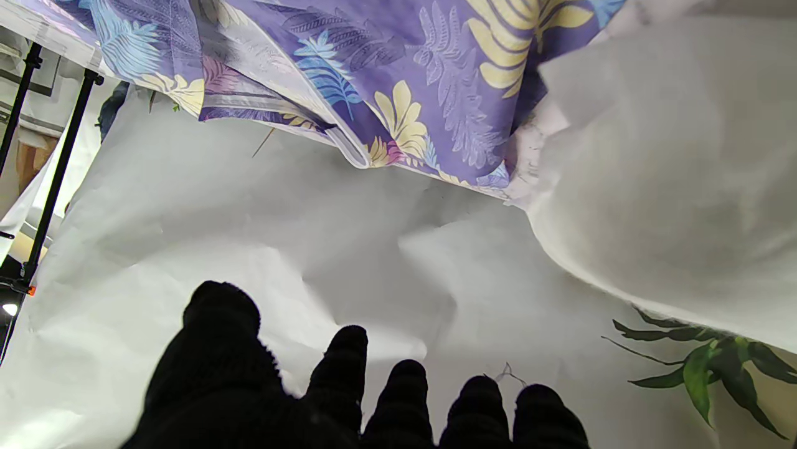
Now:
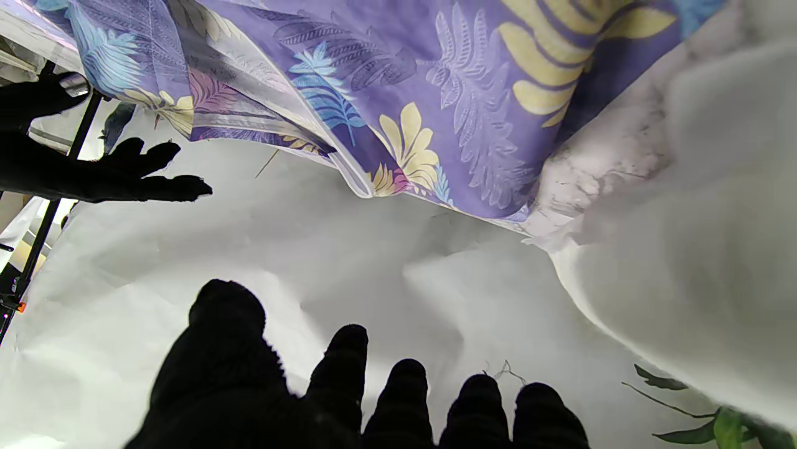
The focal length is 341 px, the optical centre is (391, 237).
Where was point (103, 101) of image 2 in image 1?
[96, 87]
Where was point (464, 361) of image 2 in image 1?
[458, 324]
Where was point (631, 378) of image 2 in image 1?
[610, 332]
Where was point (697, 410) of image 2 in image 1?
[669, 358]
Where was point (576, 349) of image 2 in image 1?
[560, 308]
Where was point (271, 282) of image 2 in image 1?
[273, 255]
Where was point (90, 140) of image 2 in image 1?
[83, 126]
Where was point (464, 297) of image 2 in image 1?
[456, 264]
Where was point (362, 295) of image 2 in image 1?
[360, 266]
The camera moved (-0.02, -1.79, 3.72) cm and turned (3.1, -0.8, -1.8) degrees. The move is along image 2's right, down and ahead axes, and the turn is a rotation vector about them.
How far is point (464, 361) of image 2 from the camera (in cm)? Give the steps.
Match in image 1: (458, 324)
Lens distortion: small
Corrected for the turn = (458, 324) rotated by (-3.1, 0.8, 1.8) degrees = (461, 346)
Disparity in y = 346 − 361 = -15 px
Pixels from centre = 346 − 237 = 109 px
Depth = (focal length × move down − pixels from centre × move ahead) / disparity = (341 × (-1.79) − 109 × 3.72) / (-15) = (-610.39 − 405.48) / (-15) = -1015.87 / (-15) = 67.7 cm
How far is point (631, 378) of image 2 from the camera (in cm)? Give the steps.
Match in image 1: (610, 332)
Lens distortion: small
Corrected for the turn = (610, 332) rotated by (-3.1, 0.8, 1.8) degrees = (617, 360)
Disparity in y = 360 − 378 = -18 px
Pixels from centre = 360 − 237 = 123 px
Depth = (focal length × move down − pixels from centre × move ahead) / disparity = (341 × (-1.79) − 123 × 3.72) / (-18) = (-610.39 − 457.56) / (-18) = -1067.95 / (-18) = 59.3 cm
